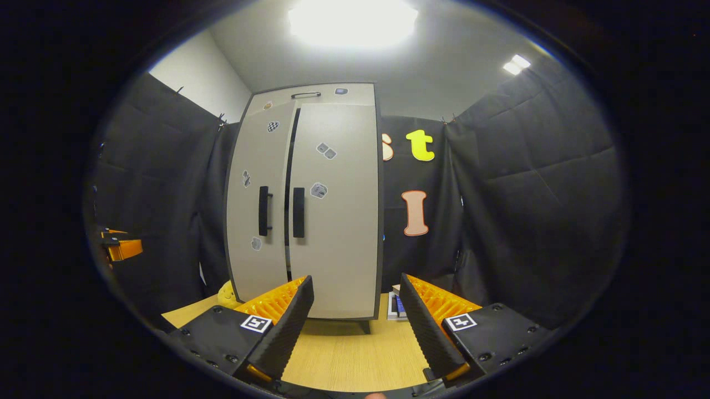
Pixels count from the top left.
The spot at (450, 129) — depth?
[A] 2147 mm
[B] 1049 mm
B

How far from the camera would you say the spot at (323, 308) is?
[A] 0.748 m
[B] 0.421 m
B

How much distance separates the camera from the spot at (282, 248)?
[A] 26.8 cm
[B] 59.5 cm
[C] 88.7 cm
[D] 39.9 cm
D

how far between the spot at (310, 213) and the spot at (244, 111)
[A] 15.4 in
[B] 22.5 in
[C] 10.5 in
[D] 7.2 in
B

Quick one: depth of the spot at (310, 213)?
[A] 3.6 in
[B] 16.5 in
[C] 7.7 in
B

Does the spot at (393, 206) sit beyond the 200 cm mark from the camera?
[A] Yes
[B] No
B

